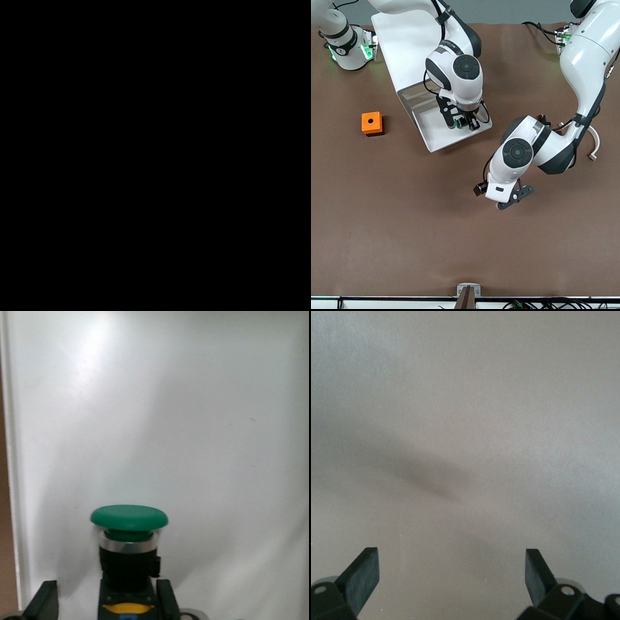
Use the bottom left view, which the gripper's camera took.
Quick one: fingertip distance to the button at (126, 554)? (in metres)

0.039 metres

